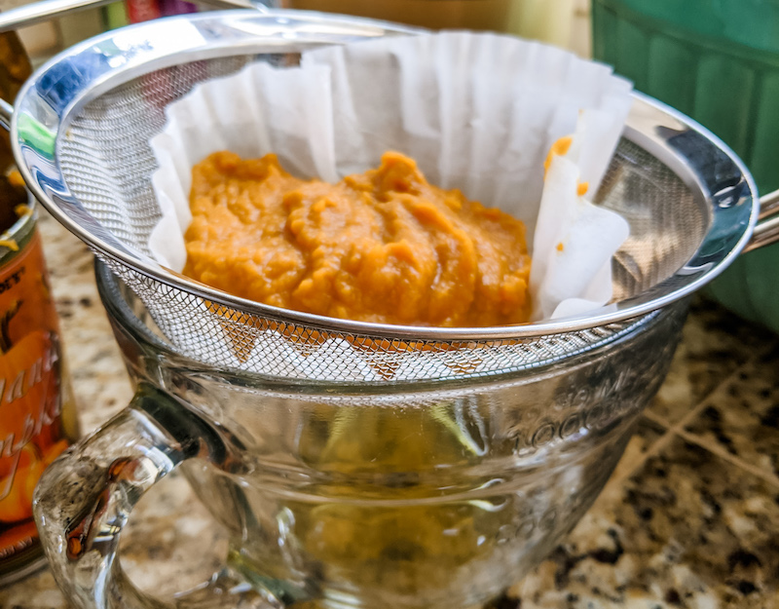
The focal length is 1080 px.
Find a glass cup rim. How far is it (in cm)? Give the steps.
Position in the image: (304, 384)
Edge pixels: (109, 316), (664, 316)
Size in the image = 664 - 109 = 555 px
Actual size ≈ 12.5 cm
Depth = focal length · actual size / size in the image = 1080 · 12.5 / 555 = 24.3 cm
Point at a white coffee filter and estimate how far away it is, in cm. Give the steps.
Position in the image: (429, 122)
Edge pixels: (168, 110), (609, 161)
Size in the image = √((609 - 168)² + (161 - 110)²) = 444 px
Actual size ≈ 13.8 cm
Depth = focal length · actual size / size in the image = 1080 · 13.8 / 444 = 33.6 cm
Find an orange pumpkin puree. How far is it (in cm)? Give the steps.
Position in the image: (356, 246)
Edge pixels: (193, 216), (529, 272)
Size in the image = √((529 - 193)² + (272 - 216)²) = 341 px
Actual size ≈ 9.4 cm
Depth = focal length · actual size / size in the image = 1080 · 9.4 / 341 = 29.8 cm
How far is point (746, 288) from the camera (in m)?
0.34
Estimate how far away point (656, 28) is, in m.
0.33
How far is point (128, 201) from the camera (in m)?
0.31
